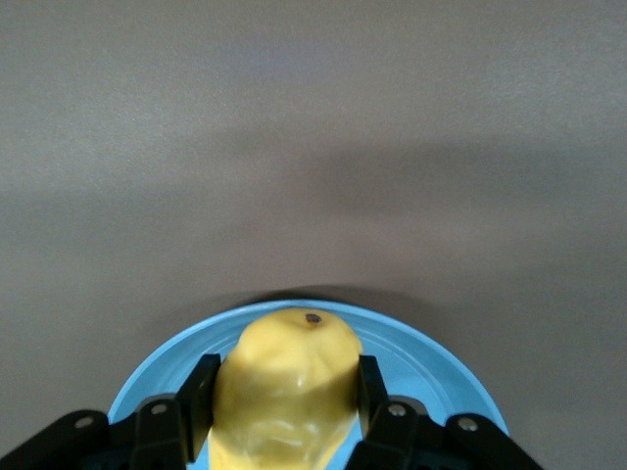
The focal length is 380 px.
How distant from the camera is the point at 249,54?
0.169m

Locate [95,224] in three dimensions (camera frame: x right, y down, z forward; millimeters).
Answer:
(-110, -6, 188)

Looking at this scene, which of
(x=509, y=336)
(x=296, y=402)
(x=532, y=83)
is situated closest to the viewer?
(x=296, y=402)

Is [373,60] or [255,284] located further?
[255,284]

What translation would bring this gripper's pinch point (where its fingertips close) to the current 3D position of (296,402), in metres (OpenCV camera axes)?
(0.004, -0.003, -0.035)

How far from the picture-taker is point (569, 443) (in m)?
0.199

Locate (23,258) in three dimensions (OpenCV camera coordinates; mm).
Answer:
(-151, 12, 194)

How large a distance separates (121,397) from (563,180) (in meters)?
0.231

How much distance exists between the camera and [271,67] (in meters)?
0.169

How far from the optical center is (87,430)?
0.338ft

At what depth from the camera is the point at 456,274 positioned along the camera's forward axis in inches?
7.23

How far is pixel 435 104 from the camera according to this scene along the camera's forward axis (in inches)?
6.66

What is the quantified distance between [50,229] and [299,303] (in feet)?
0.434

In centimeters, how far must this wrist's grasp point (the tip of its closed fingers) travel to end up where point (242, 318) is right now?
3.3

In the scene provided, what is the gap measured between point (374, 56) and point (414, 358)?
0.456 ft

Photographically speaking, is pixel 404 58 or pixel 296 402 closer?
pixel 296 402

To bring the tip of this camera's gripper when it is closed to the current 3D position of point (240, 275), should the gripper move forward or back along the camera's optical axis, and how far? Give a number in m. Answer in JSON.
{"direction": "forward", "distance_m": 0.025}

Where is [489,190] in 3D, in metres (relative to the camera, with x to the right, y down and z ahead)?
(0.081, -0.021, 0.175)

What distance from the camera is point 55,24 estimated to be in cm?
17.0

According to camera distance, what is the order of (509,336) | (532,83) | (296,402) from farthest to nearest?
(509,336)
(532,83)
(296,402)

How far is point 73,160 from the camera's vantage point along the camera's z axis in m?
0.182

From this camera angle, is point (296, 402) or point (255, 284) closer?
point (296, 402)

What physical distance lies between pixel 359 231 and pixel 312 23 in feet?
0.311

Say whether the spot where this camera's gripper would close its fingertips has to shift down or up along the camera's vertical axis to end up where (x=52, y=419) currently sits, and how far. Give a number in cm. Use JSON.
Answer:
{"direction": "down", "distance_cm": 4.5}

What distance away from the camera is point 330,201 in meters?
0.180

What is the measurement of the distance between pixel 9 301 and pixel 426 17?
0.250 metres

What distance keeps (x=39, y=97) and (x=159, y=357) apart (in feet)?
0.443
